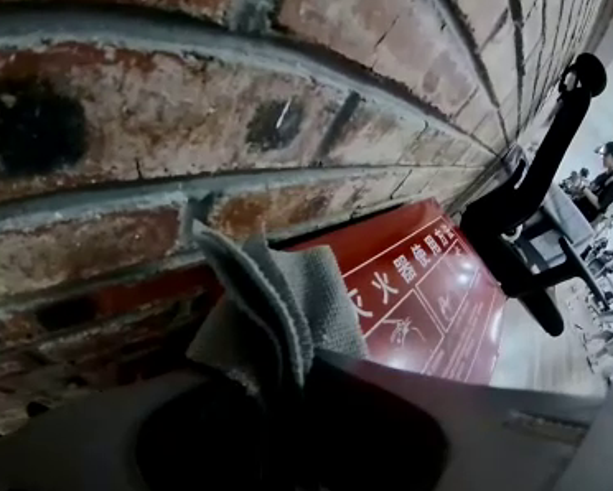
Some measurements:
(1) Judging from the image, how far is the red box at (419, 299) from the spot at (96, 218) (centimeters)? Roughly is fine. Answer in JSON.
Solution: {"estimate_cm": 22}
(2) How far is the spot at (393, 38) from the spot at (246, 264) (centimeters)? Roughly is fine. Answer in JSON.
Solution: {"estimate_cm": 12}
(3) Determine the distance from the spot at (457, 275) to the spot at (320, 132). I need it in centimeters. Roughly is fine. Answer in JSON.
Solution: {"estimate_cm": 23}
